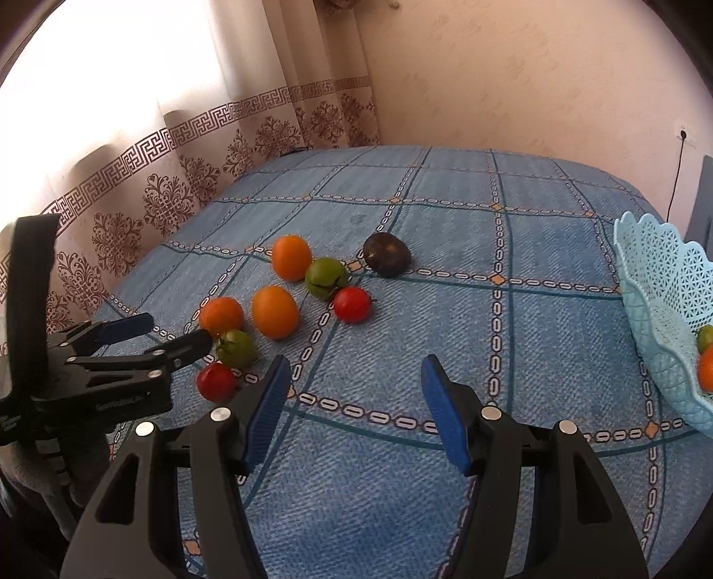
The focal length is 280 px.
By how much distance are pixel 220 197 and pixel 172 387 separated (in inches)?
15.26

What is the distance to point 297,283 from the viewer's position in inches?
9.70

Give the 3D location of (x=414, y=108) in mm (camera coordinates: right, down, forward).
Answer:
(260, -780, 948)

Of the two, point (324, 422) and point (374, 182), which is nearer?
point (324, 422)

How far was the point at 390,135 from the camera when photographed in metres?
1.08

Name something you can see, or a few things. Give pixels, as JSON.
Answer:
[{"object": "light blue lace basket", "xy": [660, 321]}]

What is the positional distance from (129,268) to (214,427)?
1.726 ft

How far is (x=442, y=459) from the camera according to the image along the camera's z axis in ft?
0.39

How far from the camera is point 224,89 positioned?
1.418 ft

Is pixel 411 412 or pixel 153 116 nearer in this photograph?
pixel 411 412

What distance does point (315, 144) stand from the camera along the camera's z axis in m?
0.79

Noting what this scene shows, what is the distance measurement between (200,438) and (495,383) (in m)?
0.15

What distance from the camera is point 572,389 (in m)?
0.12

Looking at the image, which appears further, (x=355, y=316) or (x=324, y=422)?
(x=355, y=316)

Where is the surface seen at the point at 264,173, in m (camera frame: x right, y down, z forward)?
(-0.180, -0.244, 0.504)

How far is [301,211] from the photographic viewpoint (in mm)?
340

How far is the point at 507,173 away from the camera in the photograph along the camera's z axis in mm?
348

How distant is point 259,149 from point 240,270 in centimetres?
53.5
